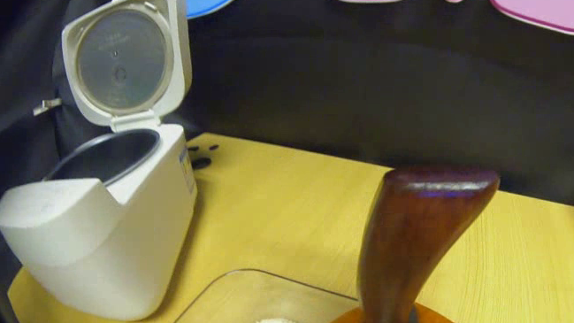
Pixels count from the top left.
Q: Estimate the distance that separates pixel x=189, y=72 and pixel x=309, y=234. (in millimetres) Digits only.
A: 325
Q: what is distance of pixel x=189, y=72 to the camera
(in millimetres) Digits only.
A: 387
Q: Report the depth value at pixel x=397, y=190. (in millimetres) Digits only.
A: 72
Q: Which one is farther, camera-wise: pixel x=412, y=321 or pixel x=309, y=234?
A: pixel x=309, y=234
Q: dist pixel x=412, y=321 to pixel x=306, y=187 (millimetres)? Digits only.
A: 420
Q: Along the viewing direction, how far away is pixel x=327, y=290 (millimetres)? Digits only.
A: 302
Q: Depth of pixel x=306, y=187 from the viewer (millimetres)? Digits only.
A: 517
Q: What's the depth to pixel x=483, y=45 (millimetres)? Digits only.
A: 277
